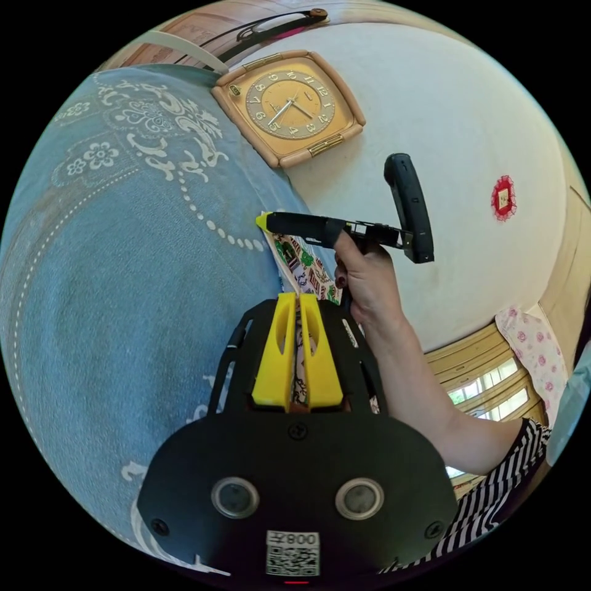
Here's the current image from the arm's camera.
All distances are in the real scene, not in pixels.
The direct distance between the spot at (x=269, y=389) and the spot at (x=328, y=375) works out to 1 inch.
The direct distance between the spot at (x=241, y=244) and the spot at (x=255, y=288) works out to 2 inches.
The direct distance between the spot at (x=218, y=178) and the spot at (x=180, y=279) works out to 7 inches.
Of the spot at (x=269, y=389) and the spot at (x=218, y=178), the lower depth value goes to the spot at (x=269, y=389).
